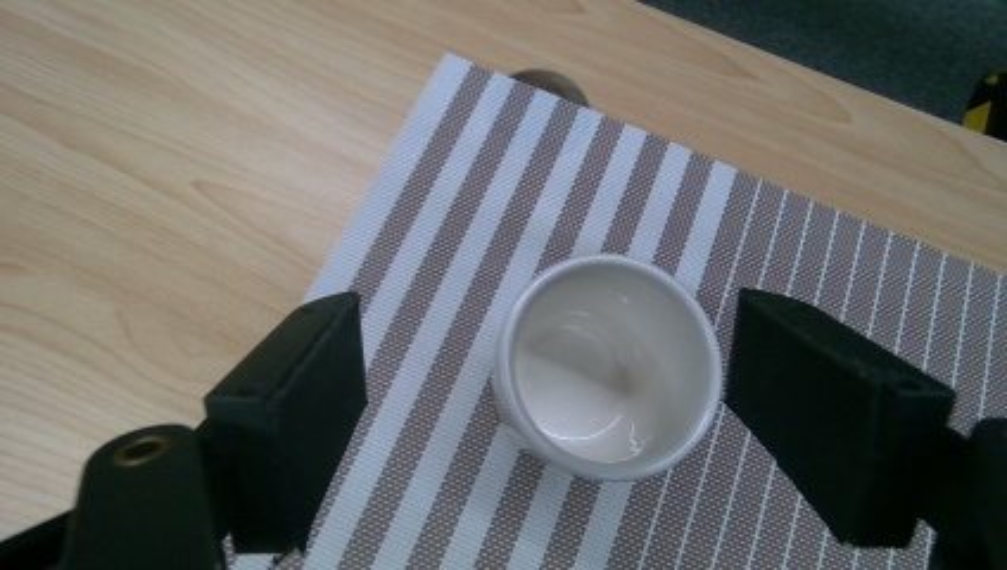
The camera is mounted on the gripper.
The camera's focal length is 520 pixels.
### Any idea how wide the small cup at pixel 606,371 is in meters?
0.062

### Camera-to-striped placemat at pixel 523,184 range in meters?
0.233

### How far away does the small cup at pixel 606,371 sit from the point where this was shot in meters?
0.203

